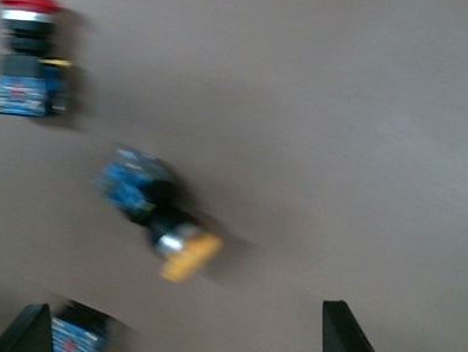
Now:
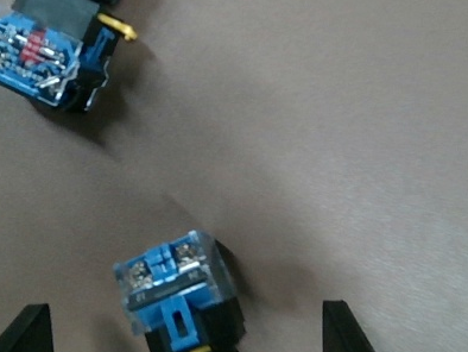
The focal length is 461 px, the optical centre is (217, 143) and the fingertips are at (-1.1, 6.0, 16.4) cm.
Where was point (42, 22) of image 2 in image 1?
[18, 75]
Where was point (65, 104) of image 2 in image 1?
[47, 112]
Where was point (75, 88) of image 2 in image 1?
[50, 103]
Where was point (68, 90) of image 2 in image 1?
[47, 106]
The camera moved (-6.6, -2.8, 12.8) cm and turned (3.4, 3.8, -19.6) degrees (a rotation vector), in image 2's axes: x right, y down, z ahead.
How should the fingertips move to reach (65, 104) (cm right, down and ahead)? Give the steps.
Match in image 1: (47, 112)
Lens distortion: small, but the shift is too small to rely on once the turn is undone
Depth ~ 15.5 cm
Right of the camera = (x - centre x) * depth / focal length = (65 - 217) * 15.5 / 461 = -5.1 cm
Down from the camera = (y - centre y) * depth / focal length = (104 - 143) * 15.5 / 461 = -1.3 cm
From the fingertips = (right, down, depth) - fingertips = (-5.1, -1.3, 15.5) - (-1.1, 6.0, 16.4) = (-4.0, -7.3, -0.9) cm
Between the fingers? no
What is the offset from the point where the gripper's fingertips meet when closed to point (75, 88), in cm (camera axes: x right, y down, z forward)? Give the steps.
Match in image 1: (50, 103)
Lens distortion: small, but the shift is too small to rely on once the turn is undone
Depth ~ 15.7 cm
Right of the camera = (x - centre x) * depth / focal length = (75 - 217) * 15.7 / 461 = -4.8 cm
Down from the camera = (y - centre y) * depth / focal length = (88 - 143) * 15.7 / 461 = -1.9 cm
From the fingertips = (right, down, depth) - fingertips = (-4.8, -1.9, 15.7) - (-1.1, 6.0, 16.4) = (-3.7, -7.9, -0.7) cm
Between the fingers? no
